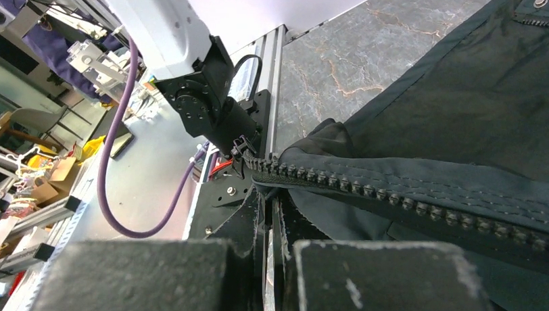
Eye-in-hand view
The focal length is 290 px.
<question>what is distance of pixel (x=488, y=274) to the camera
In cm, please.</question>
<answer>18.1 cm</answer>
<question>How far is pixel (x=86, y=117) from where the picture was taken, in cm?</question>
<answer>415.7 cm</answer>
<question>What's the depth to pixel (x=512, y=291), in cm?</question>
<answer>17.2 cm</answer>
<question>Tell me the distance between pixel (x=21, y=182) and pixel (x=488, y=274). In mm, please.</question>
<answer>3382 mm</answer>
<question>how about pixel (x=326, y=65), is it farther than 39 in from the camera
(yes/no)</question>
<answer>no</answer>
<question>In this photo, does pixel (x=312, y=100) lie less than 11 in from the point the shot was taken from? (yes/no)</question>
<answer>no</answer>
